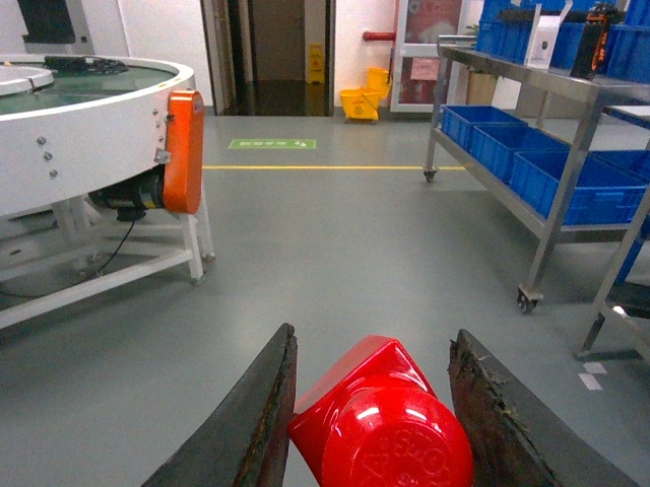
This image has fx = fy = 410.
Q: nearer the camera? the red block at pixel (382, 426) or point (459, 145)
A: The red block at pixel (382, 426) is closer to the camera.
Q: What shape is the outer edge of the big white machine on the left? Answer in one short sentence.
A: Its outer edge is curved, like part of a circle.
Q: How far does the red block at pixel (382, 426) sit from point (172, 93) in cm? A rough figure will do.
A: About 162 cm apart.
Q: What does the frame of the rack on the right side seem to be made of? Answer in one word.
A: Metal
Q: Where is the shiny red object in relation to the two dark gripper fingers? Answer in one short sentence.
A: The red object is between the two dark gripper fingers.
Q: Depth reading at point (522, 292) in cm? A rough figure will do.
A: Roughly 170 cm from the viewpoint.
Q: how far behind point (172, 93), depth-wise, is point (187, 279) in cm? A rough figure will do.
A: Around 44 cm, I think.
